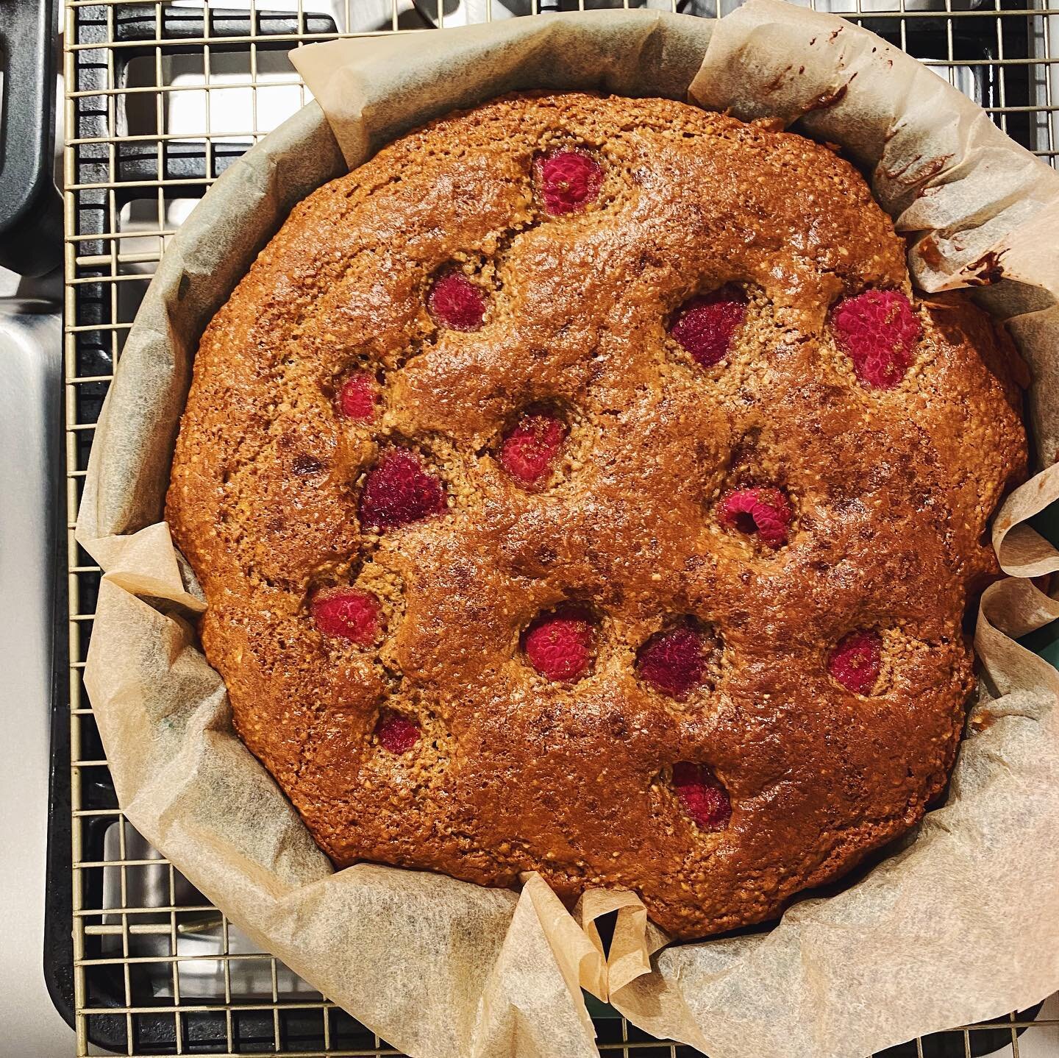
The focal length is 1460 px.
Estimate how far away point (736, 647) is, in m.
0.357
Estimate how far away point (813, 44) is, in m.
0.360
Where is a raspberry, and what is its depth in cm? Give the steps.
Position in the image: (877, 335)
Opposite edges: (864, 291), (893, 387)
Apparent span = √((893 − 864)² + (387 − 291)²) = 100 px
Actual span ≈ 2.5 cm
Distance from the camera = focal length × actual span / apparent span = 1460 × 2.5 / 100 = 36.5 cm
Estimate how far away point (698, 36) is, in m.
0.365
